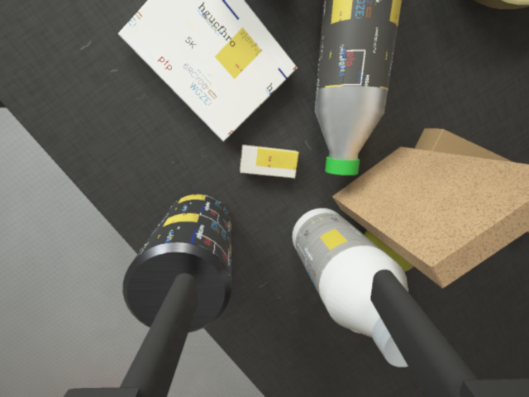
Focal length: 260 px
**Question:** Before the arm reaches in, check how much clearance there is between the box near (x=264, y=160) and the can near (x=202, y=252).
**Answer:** 38 millimetres

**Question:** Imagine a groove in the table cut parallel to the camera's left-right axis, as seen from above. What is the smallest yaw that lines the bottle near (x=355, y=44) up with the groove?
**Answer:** 88 deg

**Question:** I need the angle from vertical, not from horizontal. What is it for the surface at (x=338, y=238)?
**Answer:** 0 deg

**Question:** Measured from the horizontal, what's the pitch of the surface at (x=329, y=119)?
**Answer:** 62 deg

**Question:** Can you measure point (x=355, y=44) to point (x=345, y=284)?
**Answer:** 175 millimetres

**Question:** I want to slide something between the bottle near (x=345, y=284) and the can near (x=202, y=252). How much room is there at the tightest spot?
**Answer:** 69 millimetres

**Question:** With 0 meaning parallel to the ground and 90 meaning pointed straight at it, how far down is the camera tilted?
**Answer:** 73 deg

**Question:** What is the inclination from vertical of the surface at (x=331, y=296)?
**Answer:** 30 deg

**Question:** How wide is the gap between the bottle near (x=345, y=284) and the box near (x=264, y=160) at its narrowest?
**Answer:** 46 millimetres

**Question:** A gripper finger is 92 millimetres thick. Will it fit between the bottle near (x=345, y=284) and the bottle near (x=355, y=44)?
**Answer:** nope

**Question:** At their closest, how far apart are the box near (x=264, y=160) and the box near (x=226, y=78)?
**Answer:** 15 millimetres

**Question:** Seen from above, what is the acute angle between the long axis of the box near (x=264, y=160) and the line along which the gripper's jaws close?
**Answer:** 8 deg

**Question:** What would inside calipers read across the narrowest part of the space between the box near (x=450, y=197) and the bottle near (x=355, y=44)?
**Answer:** 20 millimetres

